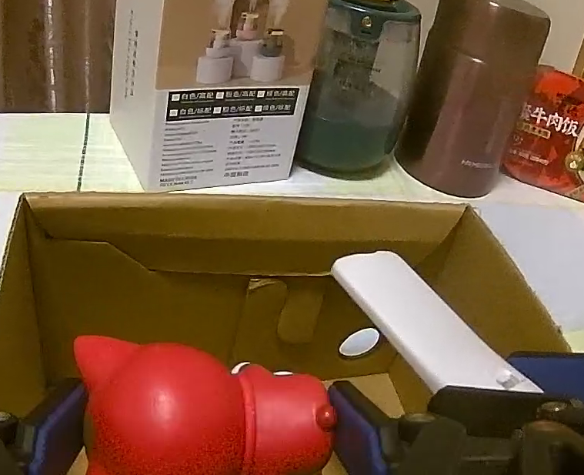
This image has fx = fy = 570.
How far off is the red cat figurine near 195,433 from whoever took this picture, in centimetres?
12.1 centimetres.
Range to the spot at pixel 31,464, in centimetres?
9.5 centimetres or so.
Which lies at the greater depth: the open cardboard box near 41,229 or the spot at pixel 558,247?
The spot at pixel 558,247 is further.
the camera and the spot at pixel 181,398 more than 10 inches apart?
no
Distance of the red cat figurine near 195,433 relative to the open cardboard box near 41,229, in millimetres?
It's about 139 millimetres.
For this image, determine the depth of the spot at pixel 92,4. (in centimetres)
Roughly 120.3 centimetres.
